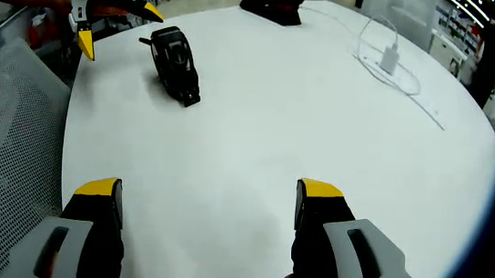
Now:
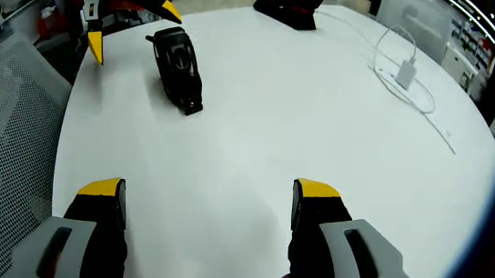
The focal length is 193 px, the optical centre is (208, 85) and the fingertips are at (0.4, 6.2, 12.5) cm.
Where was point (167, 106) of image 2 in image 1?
[166, 100]
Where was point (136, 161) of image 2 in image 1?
[138, 157]
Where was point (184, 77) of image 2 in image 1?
[181, 72]
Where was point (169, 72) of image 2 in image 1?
[168, 68]
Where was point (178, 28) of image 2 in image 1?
[174, 27]
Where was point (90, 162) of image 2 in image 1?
[96, 158]
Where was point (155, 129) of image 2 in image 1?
[156, 122]
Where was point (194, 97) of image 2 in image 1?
[192, 89]
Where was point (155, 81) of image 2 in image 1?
[152, 78]
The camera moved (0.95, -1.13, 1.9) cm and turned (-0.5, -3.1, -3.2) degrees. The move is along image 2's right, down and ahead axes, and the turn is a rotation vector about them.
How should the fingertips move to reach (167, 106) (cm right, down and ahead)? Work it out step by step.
In image 1: (166, 100)
Lens distortion: small
Without the rotation = (166, 100) rotated by (0.5, 3.1, 3.2) degrees = (176, 96)
Disparity in y = 96 − 106 = -10 px
Pixels from centre = 96 − 85 = 11 px
Depth = (focal length × move down − pixels from centre × move ahead) ÷ disparity = (193 × (-1.13) − 11 × 1.9) ÷ (-10) = (-218.09 − 20.9) ÷ (-10) = -238.99 ÷ (-10) = 23.9 cm
Right of the camera = (x − centre x) × depth ÷ focal length = (167 − 208) × 23.9 ÷ 193 = -5.1 cm
Down from the camera = (y − centre y) × depth ÷ focal length = (106 − 85) × 23.9 ÷ 193 = 2.6 cm
From the fingertips = (right, down, depth) − fingertips = (-5.1, 2.6, 23.9) − (0.4, 6.2, 12.5) = (-5.5, -3.6, 11.4) cm
Would the fingertips close on that exact spot? no
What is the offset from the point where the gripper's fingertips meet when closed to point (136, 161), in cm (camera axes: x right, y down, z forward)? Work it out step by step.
In image 1: (138, 157)
Lens distortion: too large to triangulate
Depth ≈ 18.4 cm
Right of the camera ≈ -7.7 cm
Down from the camera ≈ 8.0 cm
From the fingertips = (right, down, depth) − fingertips = (-7.7, 8.0, 18.4) − (0.4, 6.2, 12.5) = (-8.1, 1.8, 5.9) cm
Would the fingertips close on that exact spot? no
